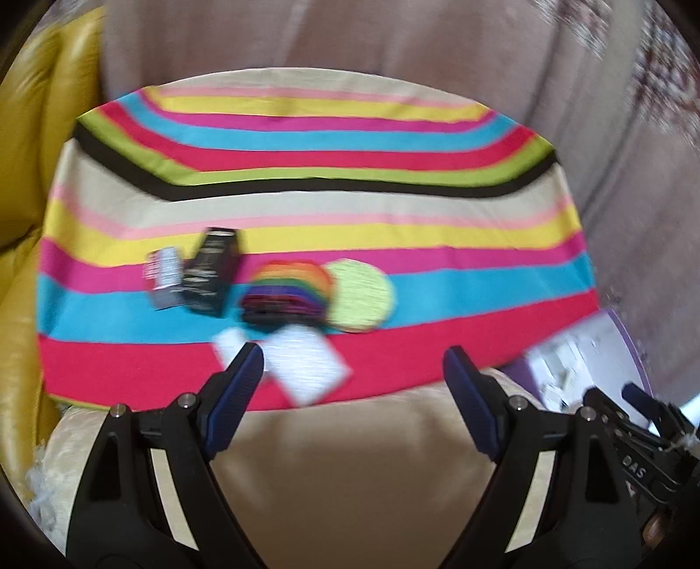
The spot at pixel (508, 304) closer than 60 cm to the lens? yep
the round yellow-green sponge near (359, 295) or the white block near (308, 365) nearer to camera the white block
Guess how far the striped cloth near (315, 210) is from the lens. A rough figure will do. about 35 cm
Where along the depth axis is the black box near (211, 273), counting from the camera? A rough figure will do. about 21 cm
